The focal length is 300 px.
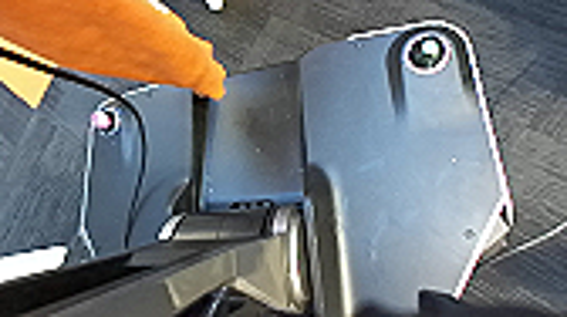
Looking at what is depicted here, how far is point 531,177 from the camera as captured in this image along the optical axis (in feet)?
1.81

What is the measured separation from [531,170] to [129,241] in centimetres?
75.0

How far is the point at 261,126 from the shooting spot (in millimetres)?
505

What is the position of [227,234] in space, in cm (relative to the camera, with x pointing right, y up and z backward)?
(-5.7, -8.8, -35.4)

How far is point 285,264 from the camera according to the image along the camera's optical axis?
0.33m

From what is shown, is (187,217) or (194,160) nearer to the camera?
(187,217)

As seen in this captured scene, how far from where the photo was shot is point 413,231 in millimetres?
371

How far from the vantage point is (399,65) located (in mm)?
415

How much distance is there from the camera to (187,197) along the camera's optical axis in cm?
48.8

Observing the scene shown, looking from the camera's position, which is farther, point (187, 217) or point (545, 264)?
point (545, 264)

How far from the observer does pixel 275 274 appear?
0.31 meters

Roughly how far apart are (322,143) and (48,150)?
3.385 feet

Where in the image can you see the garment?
[109, 38]

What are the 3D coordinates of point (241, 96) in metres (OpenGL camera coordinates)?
(-0.061, 0.117, -0.530)

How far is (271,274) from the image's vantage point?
0.30 m

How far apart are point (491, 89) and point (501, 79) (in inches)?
1.00

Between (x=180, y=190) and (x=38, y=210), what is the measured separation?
84.4cm

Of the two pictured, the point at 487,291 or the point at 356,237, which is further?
the point at 487,291
